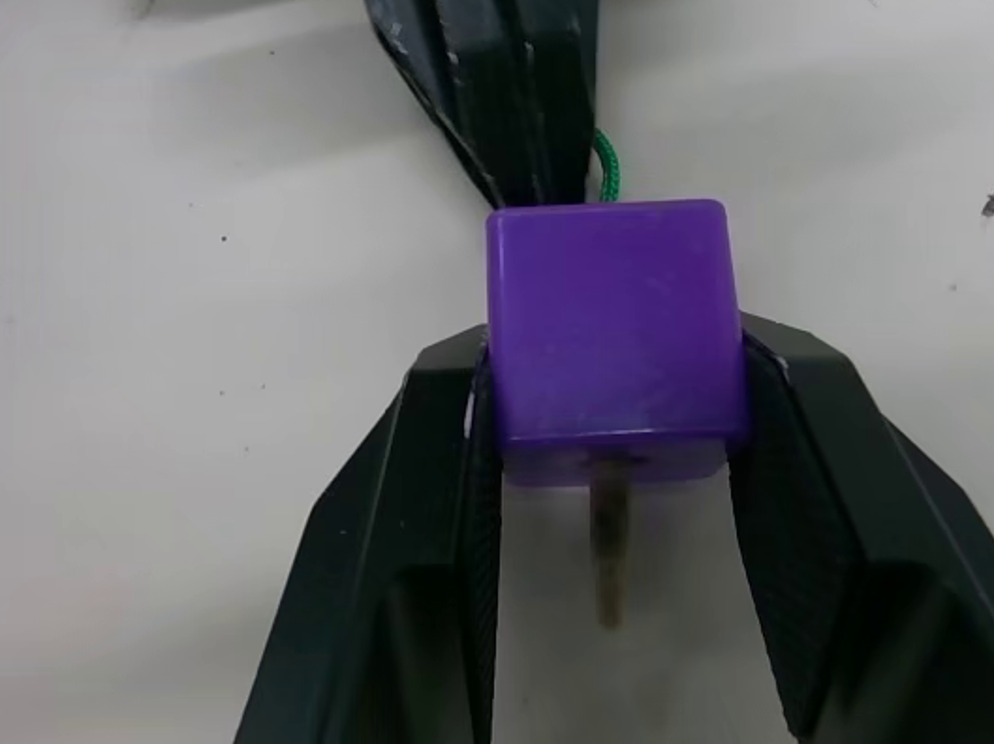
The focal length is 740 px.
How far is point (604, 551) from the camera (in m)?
0.094
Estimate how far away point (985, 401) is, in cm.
10.6
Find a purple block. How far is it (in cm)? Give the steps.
Position in the image: (617, 357)
Opposite edges: (489, 348), (741, 337)
Span in the image = √((741 - 489)² + (348 - 337)²) = 252 px
Actual span ≈ 2.8 cm
Distance = focal length × actual span / span in the image = 740 × 2.8 / 252 = 8.2 cm
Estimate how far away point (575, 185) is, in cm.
10.0
